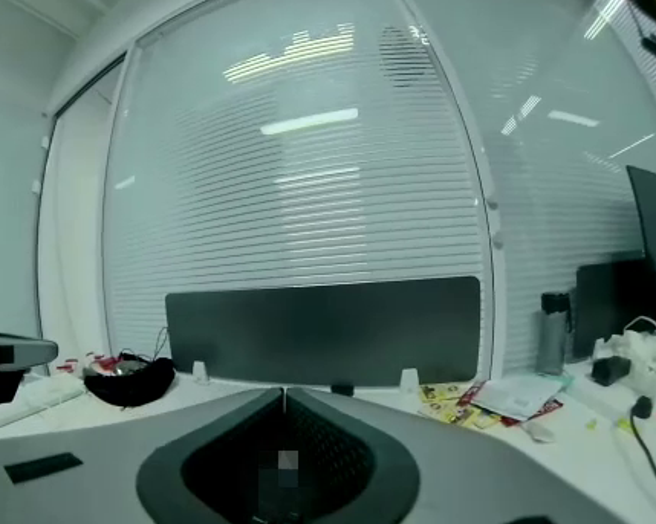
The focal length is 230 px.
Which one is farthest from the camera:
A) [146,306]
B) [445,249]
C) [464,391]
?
[146,306]

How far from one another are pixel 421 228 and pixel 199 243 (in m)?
0.569

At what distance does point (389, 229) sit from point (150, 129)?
89.1 centimetres

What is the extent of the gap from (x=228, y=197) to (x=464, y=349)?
0.679m

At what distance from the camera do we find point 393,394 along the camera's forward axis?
17.77 inches

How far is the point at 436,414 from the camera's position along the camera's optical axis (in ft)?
1.173

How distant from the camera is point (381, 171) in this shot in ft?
1.748

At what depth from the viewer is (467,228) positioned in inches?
19.80

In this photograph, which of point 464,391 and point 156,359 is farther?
point 156,359

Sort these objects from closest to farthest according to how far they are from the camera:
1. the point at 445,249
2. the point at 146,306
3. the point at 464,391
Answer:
the point at 464,391 < the point at 445,249 < the point at 146,306

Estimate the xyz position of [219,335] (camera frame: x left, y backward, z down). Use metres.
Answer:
(0.271, -0.520, 0.186)

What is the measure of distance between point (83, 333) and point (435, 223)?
53.77 inches

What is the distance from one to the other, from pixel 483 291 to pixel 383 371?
292 millimetres

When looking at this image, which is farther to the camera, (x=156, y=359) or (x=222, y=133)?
(x=222, y=133)

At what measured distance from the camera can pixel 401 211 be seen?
0.522 metres

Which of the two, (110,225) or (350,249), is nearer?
(350,249)

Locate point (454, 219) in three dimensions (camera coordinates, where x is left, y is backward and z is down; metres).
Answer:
(-0.294, -0.508, -0.099)

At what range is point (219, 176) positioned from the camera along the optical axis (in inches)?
22.88

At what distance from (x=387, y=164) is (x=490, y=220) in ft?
0.891

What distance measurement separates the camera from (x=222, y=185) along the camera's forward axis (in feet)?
1.894

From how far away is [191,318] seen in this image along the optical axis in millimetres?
531

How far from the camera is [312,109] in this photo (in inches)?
22.20

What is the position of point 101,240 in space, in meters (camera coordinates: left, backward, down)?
(0.840, -0.618, -0.094)
